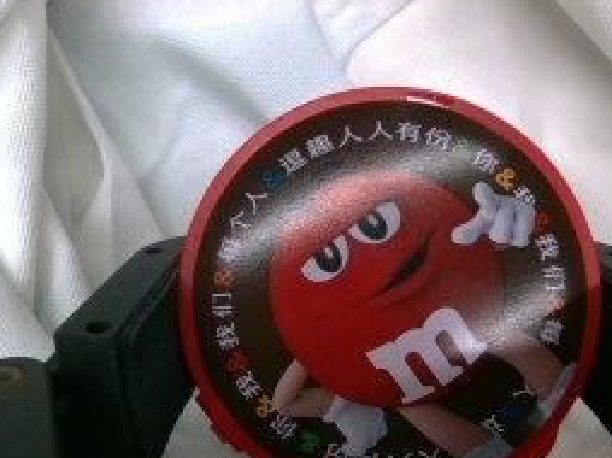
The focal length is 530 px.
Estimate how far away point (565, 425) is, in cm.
14.4
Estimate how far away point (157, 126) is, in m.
0.158
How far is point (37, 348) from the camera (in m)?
0.105
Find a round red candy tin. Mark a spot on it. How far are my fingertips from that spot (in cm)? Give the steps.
Where the fingertips would meet: at (389, 305), depth ≈ 11.4 cm
Round red candy tin: at (389, 278), depth ≈ 6.8 cm
Forward = object depth - fingertip depth = 6.8 - 11.4 = -4.6 cm
Right of the fingertips ≈ -0.4 cm
Down from the fingertips ≈ -0.6 cm
Total distance = sqrt(forward^2 + right^2 + down^2) = sqrt((-4.6)^2 + (-0.4)^2 + (-0.6)^2) = 4.7 cm
